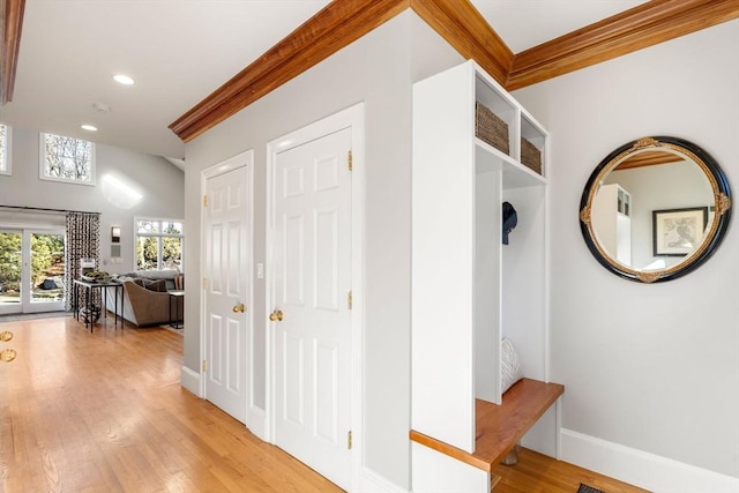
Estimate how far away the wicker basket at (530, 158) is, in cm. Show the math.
Edge pixels: (521, 137), (541, 174)
Physical span ≈ 25.6 cm
Span in the image = √((541 − 521)² + (174 − 137)²) = 42 px
Focal length ≈ 360 px
Distance from the camera = focal length × physical span / span in the image = 360 × 25.6 / 42 = 219.4 cm
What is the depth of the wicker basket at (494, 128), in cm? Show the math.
Edge pixels: (477, 101), (509, 155)
Physical span ≈ 30.1 cm
Span in the image = √((509 − 477)² + (155 − 101)²) = 63 px
Distance from the camera = focal length × physical span / span in the image = 360 × 30.1 / 63 = 172.0 cm
